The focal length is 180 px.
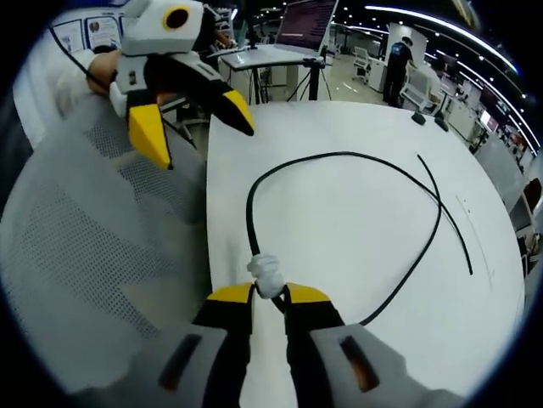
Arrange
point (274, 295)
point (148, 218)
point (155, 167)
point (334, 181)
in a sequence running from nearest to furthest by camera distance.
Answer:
point (274, 295) → point (148, 218) → point (155, 167) → point (334, 181)

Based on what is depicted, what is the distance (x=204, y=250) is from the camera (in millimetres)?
258

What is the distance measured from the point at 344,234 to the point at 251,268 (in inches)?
6.40

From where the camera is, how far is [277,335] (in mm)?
164

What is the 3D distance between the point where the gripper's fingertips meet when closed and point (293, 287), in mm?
25

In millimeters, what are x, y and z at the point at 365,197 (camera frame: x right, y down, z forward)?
(158, -14, 272)

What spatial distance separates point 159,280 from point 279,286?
155 mm

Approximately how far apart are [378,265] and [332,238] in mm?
80

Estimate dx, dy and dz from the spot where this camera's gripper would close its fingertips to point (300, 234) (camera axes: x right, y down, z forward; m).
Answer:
(0.036, -0.024, 0.113)

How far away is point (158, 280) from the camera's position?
17.0 cm

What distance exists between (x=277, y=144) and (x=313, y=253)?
0.23 meters

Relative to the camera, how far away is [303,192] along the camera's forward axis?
28.0cm

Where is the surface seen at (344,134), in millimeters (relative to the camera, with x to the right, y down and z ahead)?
(174, -171, 380)

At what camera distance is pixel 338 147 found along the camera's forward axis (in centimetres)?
34.8

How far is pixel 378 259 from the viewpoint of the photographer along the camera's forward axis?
21.0 cm

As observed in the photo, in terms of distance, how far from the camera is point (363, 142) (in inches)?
14.36

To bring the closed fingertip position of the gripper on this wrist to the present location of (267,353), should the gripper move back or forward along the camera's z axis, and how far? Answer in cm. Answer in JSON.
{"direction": "forward", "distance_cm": 2.5}

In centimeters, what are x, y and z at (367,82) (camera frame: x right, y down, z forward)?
(208.4, -266.4, 277.6)

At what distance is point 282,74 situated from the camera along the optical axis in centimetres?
195.7

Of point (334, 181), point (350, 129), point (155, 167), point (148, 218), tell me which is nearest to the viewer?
point (148, 218)

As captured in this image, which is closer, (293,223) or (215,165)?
(293,223)

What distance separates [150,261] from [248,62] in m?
0.49

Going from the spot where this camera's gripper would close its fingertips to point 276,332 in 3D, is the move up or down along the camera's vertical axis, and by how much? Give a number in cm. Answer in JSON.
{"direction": "down", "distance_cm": 8.1}

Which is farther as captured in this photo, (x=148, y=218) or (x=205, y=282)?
(x=205, y=282)

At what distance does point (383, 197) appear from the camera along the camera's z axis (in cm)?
27.1

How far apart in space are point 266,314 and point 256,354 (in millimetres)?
51

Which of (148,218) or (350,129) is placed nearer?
(148,218)
